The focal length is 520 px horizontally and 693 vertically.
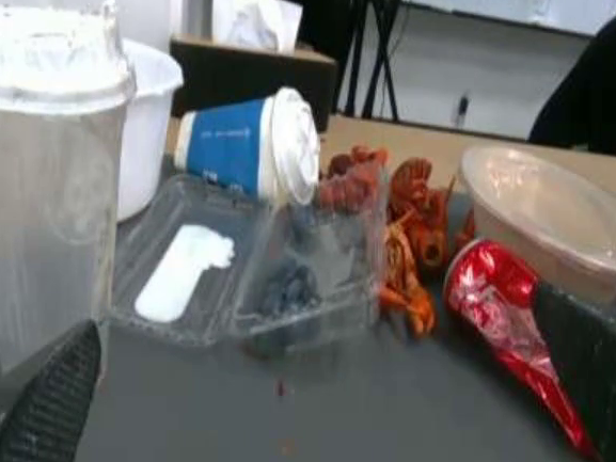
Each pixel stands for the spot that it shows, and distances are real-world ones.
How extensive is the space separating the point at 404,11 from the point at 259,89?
2.296 m

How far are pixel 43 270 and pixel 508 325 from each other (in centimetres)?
28.3

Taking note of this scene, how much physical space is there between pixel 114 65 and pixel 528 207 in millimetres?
394

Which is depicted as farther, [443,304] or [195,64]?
[195,64]

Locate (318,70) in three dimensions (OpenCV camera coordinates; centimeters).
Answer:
(1.3, -16.6, 73.6)

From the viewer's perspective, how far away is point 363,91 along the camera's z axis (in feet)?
8.794

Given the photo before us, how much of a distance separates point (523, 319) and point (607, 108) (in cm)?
171.8

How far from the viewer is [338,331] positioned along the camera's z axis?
0.322 m

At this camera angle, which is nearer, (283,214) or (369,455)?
(369,455)

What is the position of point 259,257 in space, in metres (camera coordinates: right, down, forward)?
(-0.040, 0.017, 0.422)

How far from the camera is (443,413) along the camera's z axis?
322mm

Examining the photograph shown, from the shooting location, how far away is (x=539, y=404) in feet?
1.123

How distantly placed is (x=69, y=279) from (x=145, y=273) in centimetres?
13.6

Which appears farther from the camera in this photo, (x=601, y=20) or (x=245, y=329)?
(x=601, y=20)

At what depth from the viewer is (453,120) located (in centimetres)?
307.6

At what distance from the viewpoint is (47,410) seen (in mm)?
91

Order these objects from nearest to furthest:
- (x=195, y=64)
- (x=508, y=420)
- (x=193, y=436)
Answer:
1. (x=193, y=436)
2. (x=508, y=420)
3. (x=195, y=64)

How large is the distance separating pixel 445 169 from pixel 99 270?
55.8cm

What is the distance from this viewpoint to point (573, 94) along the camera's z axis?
1886 millimetres

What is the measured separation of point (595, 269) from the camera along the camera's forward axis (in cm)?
36.3

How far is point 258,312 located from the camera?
0.342 m

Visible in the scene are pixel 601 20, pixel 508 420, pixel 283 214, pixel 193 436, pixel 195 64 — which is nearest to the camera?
pixel 193 436

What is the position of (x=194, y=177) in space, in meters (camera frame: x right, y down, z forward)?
(-0.111, -0.039, 0.504)
